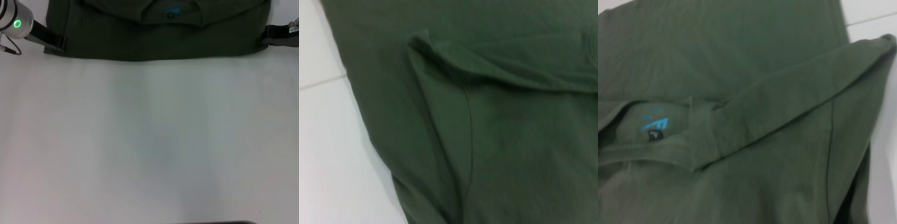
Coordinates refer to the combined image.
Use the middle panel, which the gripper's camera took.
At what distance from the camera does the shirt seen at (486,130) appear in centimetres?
approximately 24.8 cm
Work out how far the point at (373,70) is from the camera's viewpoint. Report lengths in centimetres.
approximately 27.5 cm
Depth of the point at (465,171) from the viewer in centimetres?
approximately 22.3 cm
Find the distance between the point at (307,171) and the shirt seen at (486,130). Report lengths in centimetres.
approximately 15.0 cm
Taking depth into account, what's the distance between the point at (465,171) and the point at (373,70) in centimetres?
approximately 13.3 cm
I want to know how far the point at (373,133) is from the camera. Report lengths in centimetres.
approximately 24.4 cm
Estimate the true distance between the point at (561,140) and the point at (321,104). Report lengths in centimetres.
approximately 21.4 cm
